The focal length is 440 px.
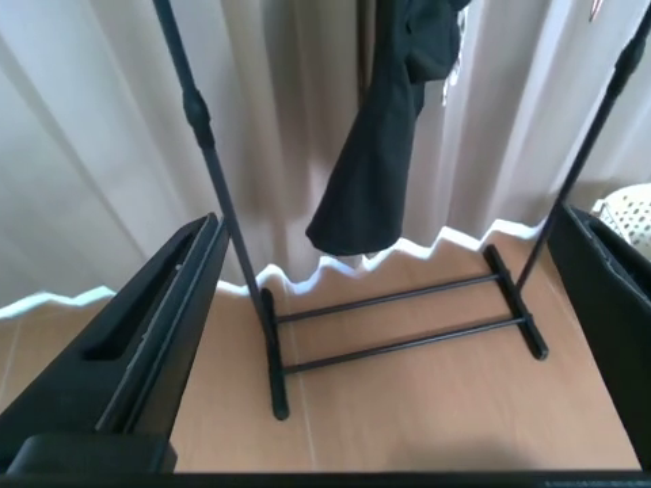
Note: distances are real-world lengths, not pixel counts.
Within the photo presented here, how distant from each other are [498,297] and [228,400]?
2.896 feet

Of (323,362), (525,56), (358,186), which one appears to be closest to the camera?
(358,186)

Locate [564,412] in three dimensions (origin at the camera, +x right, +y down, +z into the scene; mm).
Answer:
(647, 457, 1140)

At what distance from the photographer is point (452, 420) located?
1161 mm

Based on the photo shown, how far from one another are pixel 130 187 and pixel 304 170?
423 millimetres

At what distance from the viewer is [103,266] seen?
4.423ft

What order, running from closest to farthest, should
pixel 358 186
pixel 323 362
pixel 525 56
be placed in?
pixel 358 186 < pixel 525 56 < pixel 323 362

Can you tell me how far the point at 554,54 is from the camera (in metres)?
1.054

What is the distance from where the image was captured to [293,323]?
55.01 inches

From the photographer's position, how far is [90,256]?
130.1 cm

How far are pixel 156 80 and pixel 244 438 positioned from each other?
90.3 centimetres

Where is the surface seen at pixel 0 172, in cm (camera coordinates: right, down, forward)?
(-72.3, -15.9, 103.1)

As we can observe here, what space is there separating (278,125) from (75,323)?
0.971 meters

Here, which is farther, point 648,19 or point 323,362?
point 323,362

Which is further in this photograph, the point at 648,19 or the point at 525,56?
the point at 525,56

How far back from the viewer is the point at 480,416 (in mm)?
1159

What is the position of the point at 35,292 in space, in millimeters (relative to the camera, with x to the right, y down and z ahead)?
(-879, 147, 1399)

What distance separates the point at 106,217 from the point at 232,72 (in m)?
0.536

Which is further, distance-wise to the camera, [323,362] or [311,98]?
[323,362]

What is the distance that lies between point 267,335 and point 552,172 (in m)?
1.008

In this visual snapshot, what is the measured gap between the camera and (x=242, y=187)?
118.3 centimetres

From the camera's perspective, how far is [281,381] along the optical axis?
1257 millimetres

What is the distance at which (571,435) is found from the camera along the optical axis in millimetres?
1102
